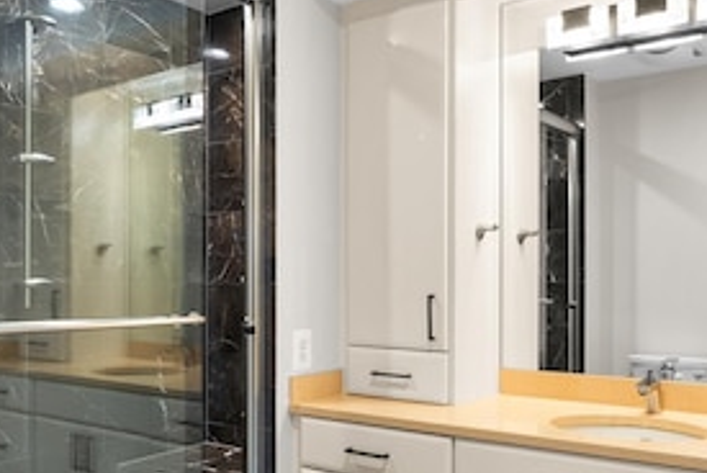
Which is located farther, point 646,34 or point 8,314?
point 646,34

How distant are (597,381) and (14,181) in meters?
1.80

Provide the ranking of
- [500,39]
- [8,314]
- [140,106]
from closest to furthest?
1. [8,314]
2. [140,106]
3. [500,39]

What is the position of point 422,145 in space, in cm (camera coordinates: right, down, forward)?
(23, -28, 246)

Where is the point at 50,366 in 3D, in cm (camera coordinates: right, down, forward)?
(-78, 34, 201)

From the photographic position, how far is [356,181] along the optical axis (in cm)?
262

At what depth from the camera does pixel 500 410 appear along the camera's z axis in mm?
2325

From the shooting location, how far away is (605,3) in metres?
2.45

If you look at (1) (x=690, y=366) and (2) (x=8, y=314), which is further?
(1) (x=690, y=366)

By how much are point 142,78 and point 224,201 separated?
0.43m

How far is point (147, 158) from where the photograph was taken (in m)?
2.25

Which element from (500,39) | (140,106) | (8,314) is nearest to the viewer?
(8,314)

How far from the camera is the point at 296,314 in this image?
8.16 ft

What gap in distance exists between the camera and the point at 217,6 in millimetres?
2464

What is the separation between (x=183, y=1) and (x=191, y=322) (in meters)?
0.95

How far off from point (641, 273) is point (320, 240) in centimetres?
106

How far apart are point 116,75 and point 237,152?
43cm

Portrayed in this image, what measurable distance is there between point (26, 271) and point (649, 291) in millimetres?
1828

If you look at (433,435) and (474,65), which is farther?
(474,65)

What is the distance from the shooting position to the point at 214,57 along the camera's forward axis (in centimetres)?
245

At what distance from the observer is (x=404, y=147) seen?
98.5 inches

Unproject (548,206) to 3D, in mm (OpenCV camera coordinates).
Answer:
(677, -95, 2629)

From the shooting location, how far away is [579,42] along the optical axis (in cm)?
254
